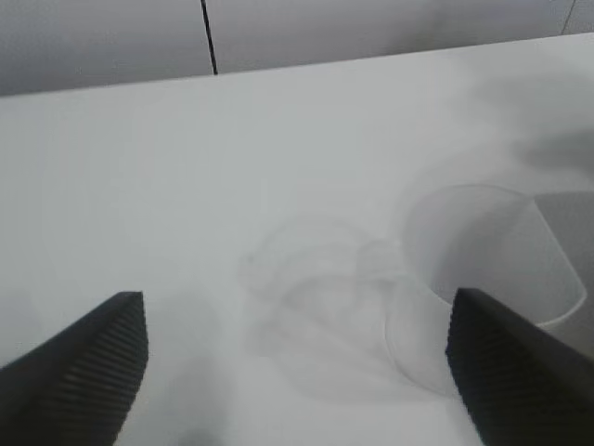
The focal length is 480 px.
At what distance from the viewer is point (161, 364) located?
0.915 feet

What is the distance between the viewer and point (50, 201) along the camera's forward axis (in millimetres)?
371

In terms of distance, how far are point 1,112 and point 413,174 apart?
37.4 cm

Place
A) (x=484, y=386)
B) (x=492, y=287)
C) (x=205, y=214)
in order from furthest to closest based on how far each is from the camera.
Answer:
1. (x=205, y=214)
2. (x=492, y=287)
3. (x=484, y=386)

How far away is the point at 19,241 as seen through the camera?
0.345 meters

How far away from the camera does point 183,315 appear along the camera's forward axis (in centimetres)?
30.2

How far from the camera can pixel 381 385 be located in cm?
26.9

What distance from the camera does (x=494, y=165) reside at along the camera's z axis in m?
0.379

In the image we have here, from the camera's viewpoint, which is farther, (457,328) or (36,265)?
(36,265)

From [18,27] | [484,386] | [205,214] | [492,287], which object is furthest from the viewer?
[18,27]

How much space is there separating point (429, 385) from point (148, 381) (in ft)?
0.507

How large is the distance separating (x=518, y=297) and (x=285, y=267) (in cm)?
14.2

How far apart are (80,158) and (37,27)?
17.3 cm

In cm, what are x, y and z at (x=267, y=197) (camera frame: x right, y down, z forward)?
(-2.8, -1.2, 36.8)

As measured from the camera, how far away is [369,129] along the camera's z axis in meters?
0.417

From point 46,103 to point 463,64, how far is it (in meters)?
0.401

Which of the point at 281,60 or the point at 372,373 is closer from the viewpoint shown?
the point at 372,373

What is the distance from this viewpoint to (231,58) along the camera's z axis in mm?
550

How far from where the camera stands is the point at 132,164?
397 millimetres

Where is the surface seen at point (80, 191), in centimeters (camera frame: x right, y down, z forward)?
(-17.5, -1.7, 37.7)

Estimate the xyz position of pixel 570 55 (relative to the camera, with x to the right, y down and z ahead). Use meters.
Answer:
(0.264, -0.158, 0.483)

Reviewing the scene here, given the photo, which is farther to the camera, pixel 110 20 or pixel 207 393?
pixel 110 20

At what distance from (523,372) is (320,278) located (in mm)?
228
